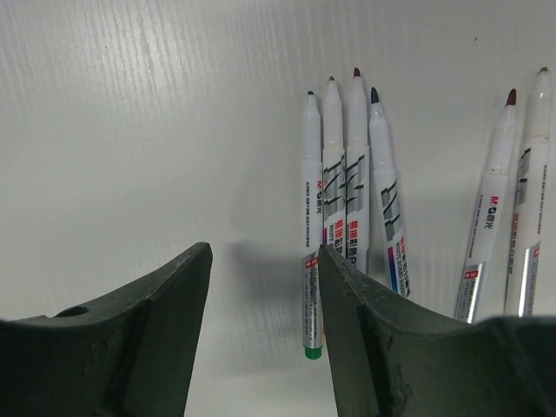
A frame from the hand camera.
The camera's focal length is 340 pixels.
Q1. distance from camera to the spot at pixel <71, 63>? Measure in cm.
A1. 15.5 cm, roughly.

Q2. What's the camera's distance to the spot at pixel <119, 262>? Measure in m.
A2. Estimated at 0.175 m.

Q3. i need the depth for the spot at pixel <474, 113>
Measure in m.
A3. Roughly 0.148 m from the viewpoint.

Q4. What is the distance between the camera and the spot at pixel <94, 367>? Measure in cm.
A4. Its depth is about 5.8 cm.

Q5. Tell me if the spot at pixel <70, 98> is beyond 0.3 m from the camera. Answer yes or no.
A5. no

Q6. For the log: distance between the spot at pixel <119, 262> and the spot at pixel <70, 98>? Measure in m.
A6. Straight line: 0.083 m.

